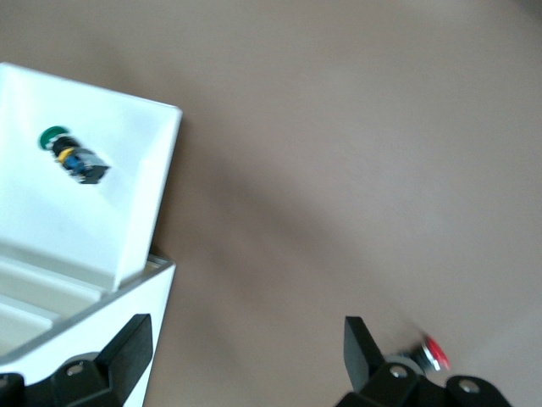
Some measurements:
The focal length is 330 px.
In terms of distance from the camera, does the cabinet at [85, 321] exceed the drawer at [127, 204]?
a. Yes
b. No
b. No
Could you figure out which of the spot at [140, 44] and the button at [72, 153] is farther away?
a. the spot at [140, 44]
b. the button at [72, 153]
a. the spot at [140, 44]
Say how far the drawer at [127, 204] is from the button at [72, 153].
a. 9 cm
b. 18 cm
a. 9 cm
